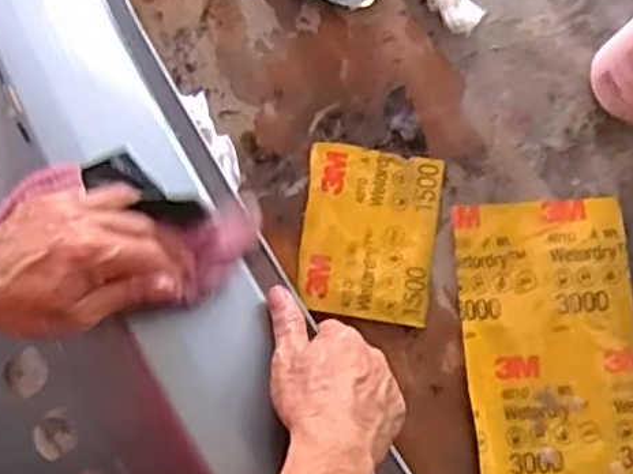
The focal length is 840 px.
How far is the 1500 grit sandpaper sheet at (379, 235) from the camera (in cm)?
68.6
